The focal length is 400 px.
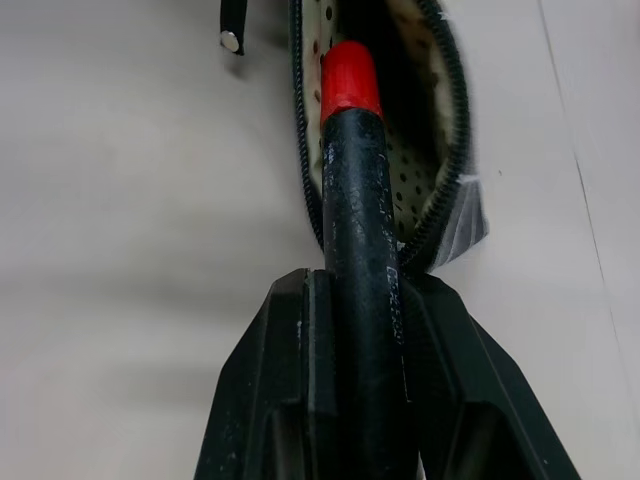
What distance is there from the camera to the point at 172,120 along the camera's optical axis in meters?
0.151

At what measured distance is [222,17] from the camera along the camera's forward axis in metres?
0.142

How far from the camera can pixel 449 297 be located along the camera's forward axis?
7.3 centimetres

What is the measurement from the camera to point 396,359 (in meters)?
0.073

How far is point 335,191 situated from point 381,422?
4.9 centimetres

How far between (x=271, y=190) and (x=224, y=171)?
0.020 meters

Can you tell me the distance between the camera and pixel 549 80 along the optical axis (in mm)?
286

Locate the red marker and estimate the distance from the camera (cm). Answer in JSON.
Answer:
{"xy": [352, 161], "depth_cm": 9.3}

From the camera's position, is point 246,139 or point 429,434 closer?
point 429,434

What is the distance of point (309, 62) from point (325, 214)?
2.09 inches

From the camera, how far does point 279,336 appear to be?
6.6 centimetres

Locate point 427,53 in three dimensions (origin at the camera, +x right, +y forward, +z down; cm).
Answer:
(3.0, 10.3, -4.9)

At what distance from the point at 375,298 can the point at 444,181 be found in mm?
40

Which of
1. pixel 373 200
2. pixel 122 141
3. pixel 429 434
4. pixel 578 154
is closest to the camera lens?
pixel 429 434

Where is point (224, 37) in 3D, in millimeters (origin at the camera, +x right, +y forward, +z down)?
(-34, 147, -76)

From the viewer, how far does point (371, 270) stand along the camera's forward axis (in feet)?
0.265

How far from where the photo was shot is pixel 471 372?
5.9cm

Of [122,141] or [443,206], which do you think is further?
[122,141]
